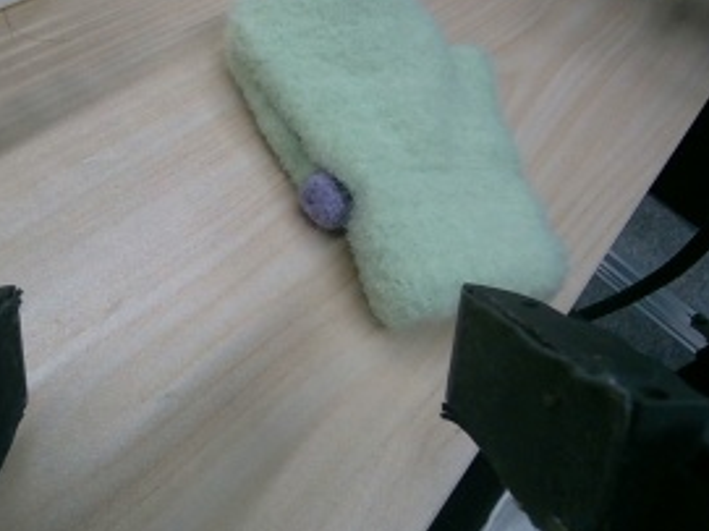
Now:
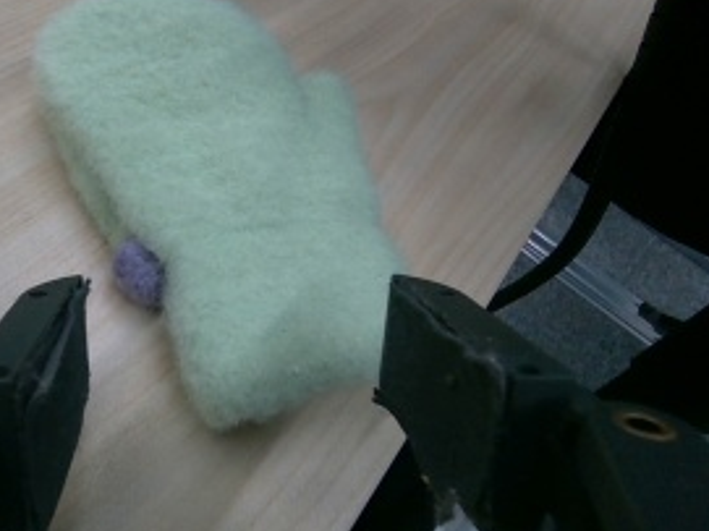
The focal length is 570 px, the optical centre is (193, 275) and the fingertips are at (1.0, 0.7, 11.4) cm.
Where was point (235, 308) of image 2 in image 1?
[415, 230]
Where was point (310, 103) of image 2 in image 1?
[458, 71]
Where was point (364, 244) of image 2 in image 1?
[511, 191]
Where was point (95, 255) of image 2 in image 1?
[278, 187]
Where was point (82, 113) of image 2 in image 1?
[278, 66]
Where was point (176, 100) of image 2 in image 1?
[354, 60]
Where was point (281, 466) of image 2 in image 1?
[434, 372]
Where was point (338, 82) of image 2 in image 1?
[479, 53]
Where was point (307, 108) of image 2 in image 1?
[456, 75]
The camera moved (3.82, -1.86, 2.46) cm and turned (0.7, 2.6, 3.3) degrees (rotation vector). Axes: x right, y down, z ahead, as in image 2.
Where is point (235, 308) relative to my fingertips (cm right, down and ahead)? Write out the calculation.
Match in image 1: (415, 230)
Lens distortion: small
Without the rotation = (415, 230) rotated by (-0.7, -2.6, -3.3) degrees = (383, 226)
Disparity in x = 383 - 235 = 148 px
Pixels from centre = 383 - 193 = 190 px
Depth = (focal length × move right - pixels from centre × move ahead) / disparity = (570 × 3.82 - 190 × 2.46) / 148 = (2177.4 - 467.4) / 148 = 1710 / 148 = 11.6 cm
Right of the camera = (x - centre x) × depth / focal length = (235 - 193) × 11.6 / 570 = 0.9 cm
Down from the camera = (y - centre y) × depth / focal length = (308 - 275) × 11.6 / 570 = 0.7 cm
Offset = (right, down, depth) - fingertips = (0.9, 0.7, 11.6) - (1.0, 0.7, 11.4) = (-0.1, 0.0, 0.2) cm
Between the fingers? yes
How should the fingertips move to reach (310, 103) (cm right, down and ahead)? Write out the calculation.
Match in image 1: (458, 71)
Lens distortion: small
Without the rotation = (458, 71) rotated by (-0.7, -2.6, -3.3) degrees = (415, 69)
Disparity in x = 415 - 310 = 105 px
Pixels from centre = 415 - 193 = 222 px
Depth = (focal length × move right - pixels from centre × move ahead) / disparity = (570 × 3.82 - 222 × 2.46) / 105 = (2177.4 - 546.12) / 105 = 1631.28 / 105 = 15.5 cm
Right of the camera = (x - centre x) × depth / focal length = (310 - 193) × 15.5 / 570 = 3.2 cm
Down from the camera = (y - centre y) × depth / focal length = (103 - 275) × 15.5 / 570 = -4.7 cm
Offset = (right, down, depth) - fingertips = (3.2, -4.7, 15.5) - (1.0, 0.7, 11.4) = (2.2, -5.4, 4.1) cm
Between the fingers? no
